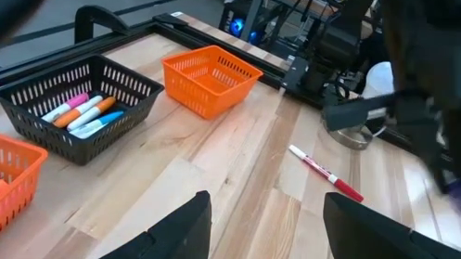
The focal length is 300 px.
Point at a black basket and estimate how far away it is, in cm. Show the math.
Position in the image: (94, 75)
Endpoints: (26, 137), (121, 65)
Span in pixels = √((121 − 26)² + (137 − 65)²) = 119 px
Real span ≈ 15.1 cm
Distance from the camera = focal length × real span ÷ span in pixels = 300 × 15.1 ÷ 119 = 38.1 cm
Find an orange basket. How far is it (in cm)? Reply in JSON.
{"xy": [211, 79], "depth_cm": 57.0}
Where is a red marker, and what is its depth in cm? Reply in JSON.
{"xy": [339, 184], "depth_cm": 44.9}
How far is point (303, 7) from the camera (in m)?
1.717
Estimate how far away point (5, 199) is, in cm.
23.0
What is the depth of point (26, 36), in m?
2.016
